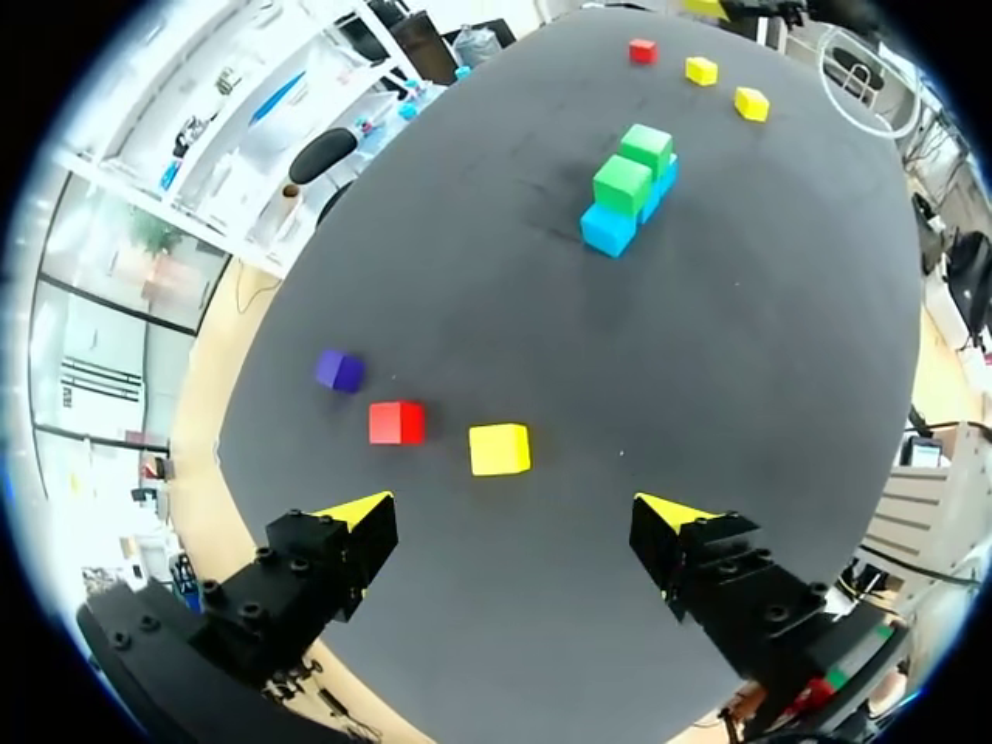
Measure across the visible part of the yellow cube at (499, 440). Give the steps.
Physical size ≈ 3.1 cm
Endpoints: (498, 423), (501, 474)
Size in pixels = √((501 - 498)² + (474 - 423)²) = 51 px
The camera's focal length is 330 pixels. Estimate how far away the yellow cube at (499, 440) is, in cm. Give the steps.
Depth = focal length · physical size / size in pixels = 330 · 3.1 / 51 = 20.1 cm
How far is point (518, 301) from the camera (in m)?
0.240
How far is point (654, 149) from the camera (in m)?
0.167
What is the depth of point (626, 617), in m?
0.174
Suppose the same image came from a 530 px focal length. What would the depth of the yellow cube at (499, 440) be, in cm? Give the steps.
Depth = focal length · physical size / size in pixels = 530 · 3.1 / 51 = 32.2 cm
